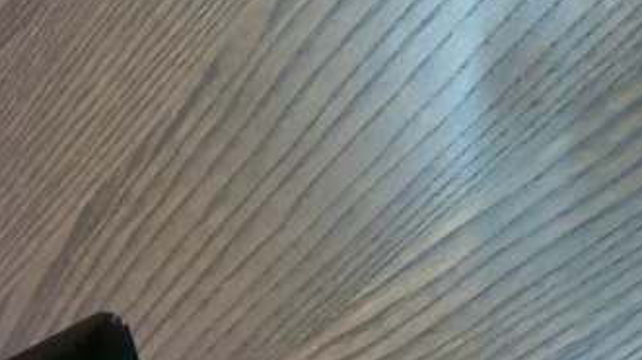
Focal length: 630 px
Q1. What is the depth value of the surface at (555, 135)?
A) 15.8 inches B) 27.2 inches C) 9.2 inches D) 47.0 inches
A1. C) 9.2 inches

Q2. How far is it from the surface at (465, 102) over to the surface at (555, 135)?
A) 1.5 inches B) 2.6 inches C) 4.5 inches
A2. A) 1.5 inches

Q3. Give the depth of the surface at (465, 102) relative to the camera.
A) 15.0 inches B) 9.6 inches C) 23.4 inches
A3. B) 9.6 inches

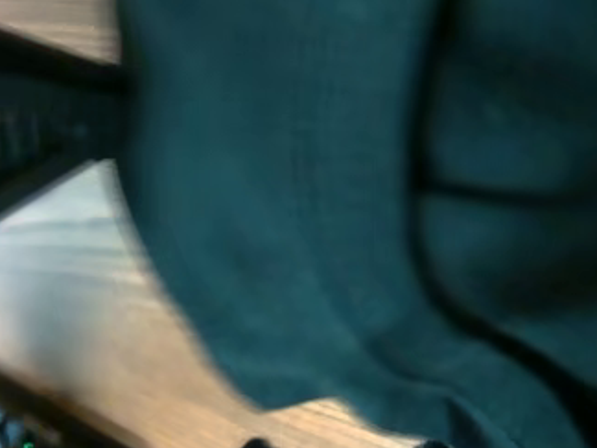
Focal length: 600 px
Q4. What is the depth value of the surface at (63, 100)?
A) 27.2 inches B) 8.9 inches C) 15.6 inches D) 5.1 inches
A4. D) 5.1 inches

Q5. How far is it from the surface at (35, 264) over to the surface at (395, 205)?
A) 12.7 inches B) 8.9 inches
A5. A) 12.7 inches

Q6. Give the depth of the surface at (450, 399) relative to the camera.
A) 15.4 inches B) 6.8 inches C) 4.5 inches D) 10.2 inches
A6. C) 4.5 inches

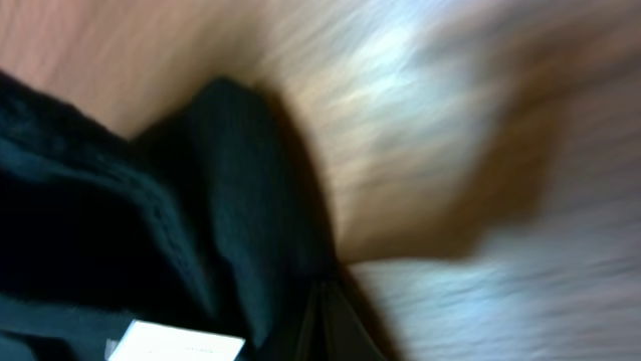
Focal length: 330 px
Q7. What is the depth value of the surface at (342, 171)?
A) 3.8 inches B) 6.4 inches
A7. A) 3.8 inches

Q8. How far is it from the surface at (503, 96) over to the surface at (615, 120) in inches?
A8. 0.9 inches.

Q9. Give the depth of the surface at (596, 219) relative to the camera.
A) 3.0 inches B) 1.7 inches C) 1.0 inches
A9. A) 3.0 inches

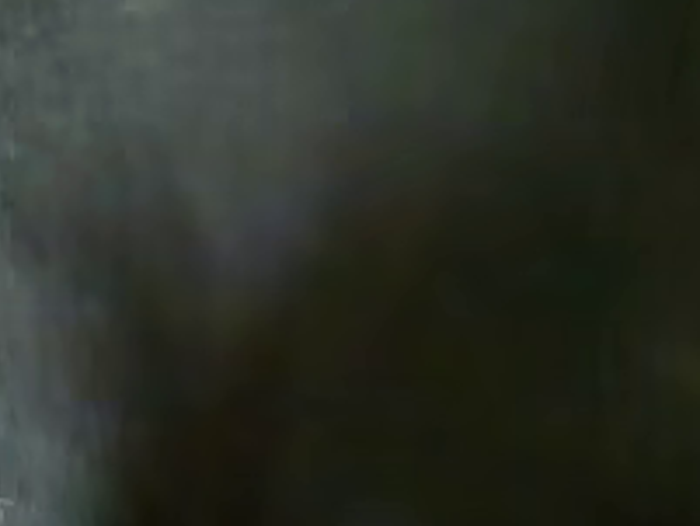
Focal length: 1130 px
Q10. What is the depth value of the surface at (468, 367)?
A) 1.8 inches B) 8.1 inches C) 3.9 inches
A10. C) 3.9 inches

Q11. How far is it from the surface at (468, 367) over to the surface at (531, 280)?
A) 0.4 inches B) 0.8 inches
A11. A) 0.4 inches

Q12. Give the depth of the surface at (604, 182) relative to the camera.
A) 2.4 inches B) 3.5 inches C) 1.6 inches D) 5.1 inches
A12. B) 3.5 inches

